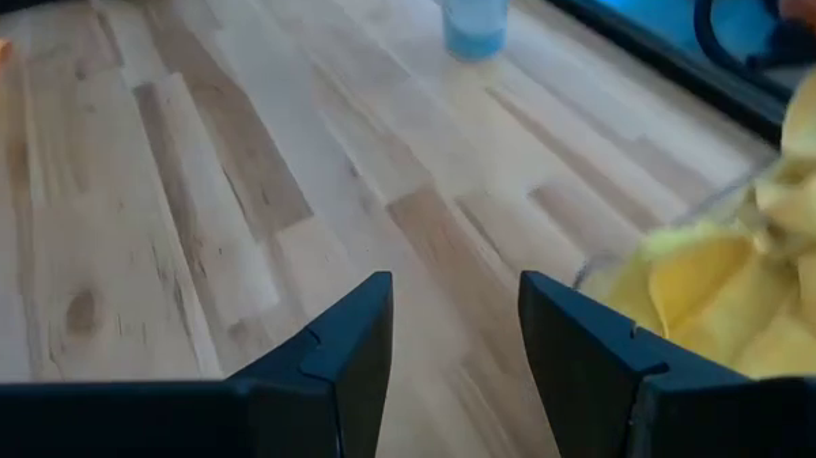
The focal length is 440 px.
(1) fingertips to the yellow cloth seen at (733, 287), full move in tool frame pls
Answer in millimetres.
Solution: 110 mm to the right / 30 mm down / 53 mm forward.
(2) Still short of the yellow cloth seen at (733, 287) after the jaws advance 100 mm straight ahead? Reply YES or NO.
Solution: NO.
